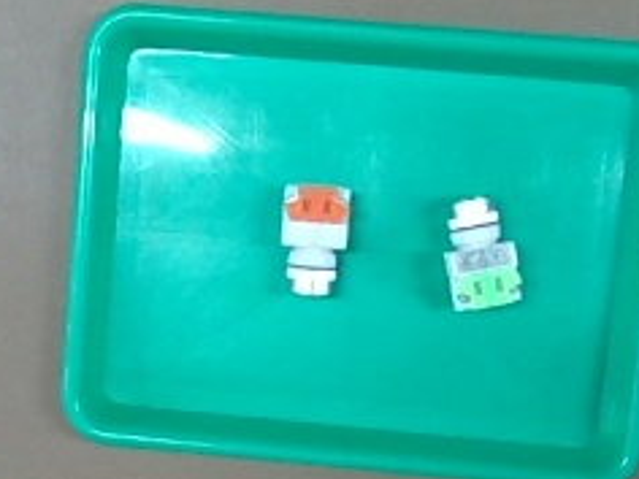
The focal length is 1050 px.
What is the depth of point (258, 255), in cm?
62.2
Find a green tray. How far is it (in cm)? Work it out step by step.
Pixel: (199, 353)
Edge pixels: (353, 467), (390, 25)
Size in the image = √((390 - 353)² + (467 - 25)²) = 444 px
Real size ≈ 25.2 cm
Distance = focal length × real size / size in the image = 1050 × 25.2 / 444 = 59.6 cm
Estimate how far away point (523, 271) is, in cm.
61.3
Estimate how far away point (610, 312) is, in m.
0.610
